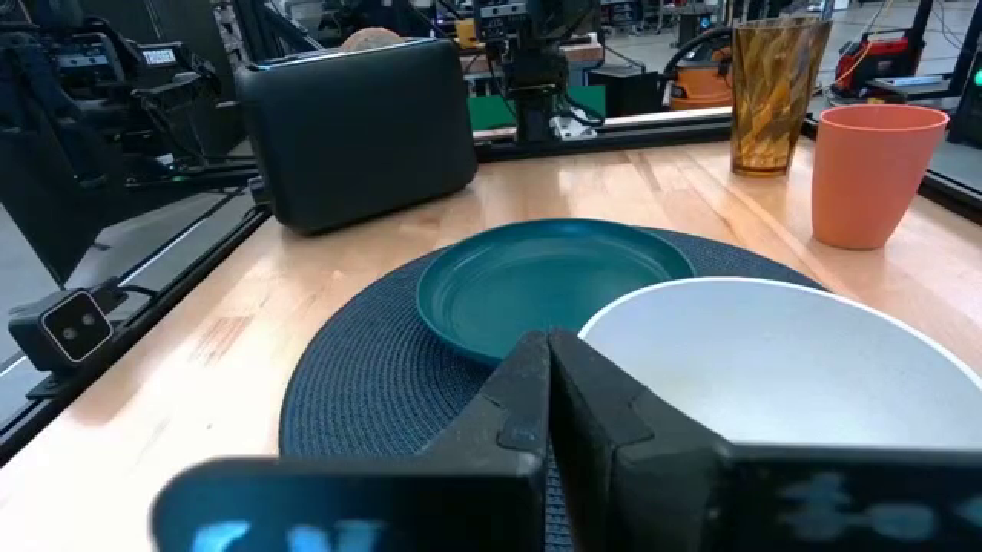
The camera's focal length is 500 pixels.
* **nearest to cam (the orange cup|the bowl at (792, 368)):** the bowl
* **est. length of the orange cup:** 11.8 centimeters
